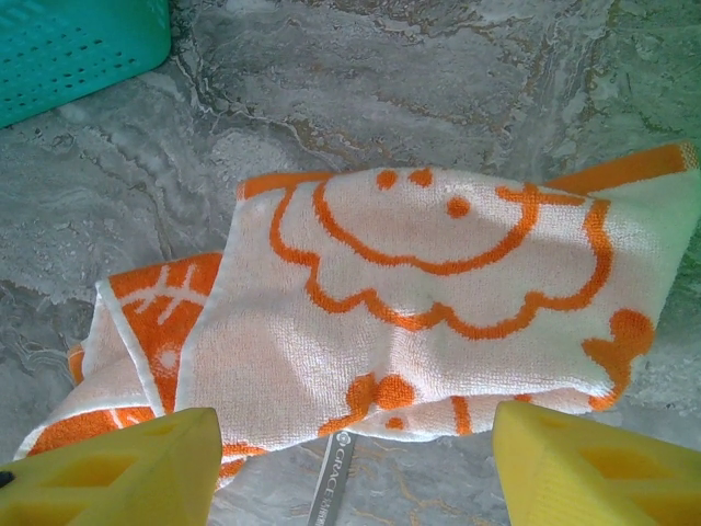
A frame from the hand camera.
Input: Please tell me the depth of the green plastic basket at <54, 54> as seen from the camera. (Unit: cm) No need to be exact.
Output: 25
